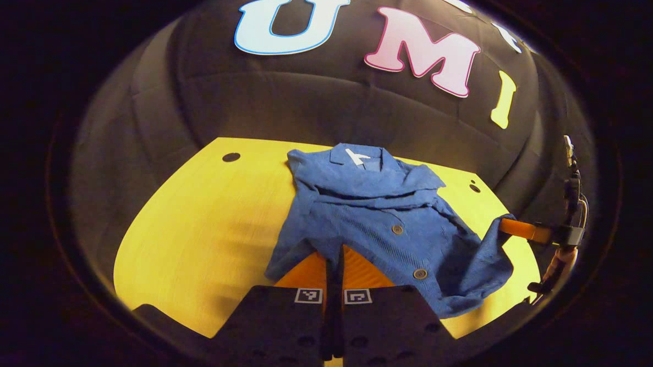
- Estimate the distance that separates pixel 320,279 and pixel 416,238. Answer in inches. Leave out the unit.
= 10.4
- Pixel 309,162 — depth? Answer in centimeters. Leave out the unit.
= 39.0
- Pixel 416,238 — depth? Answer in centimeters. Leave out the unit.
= 28.2
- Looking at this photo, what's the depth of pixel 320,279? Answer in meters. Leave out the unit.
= 0.089
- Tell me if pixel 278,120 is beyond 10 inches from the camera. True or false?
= true
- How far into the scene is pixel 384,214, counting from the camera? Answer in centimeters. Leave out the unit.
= 32.5
